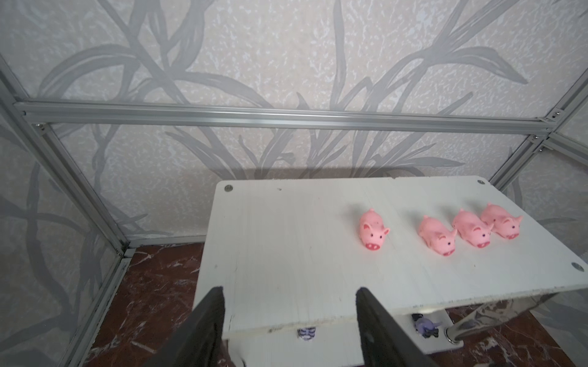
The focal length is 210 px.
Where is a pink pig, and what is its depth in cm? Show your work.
Pixel: (372, 231)
Edge pixels: (361, 239), (382, 222)
Size in pixels = √((382 − 361)² + (239 − 222)²) = 27 px
True size ≈ 3.4 cm
Distance = focal length × true size / size in pixels = 210 × 3.4 / 27 = 26.4 cm
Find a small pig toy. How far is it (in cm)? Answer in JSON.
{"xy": [507, 224], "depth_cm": 28.9}
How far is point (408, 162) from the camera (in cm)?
61.4
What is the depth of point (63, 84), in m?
0.375
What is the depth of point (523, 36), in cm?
43.2
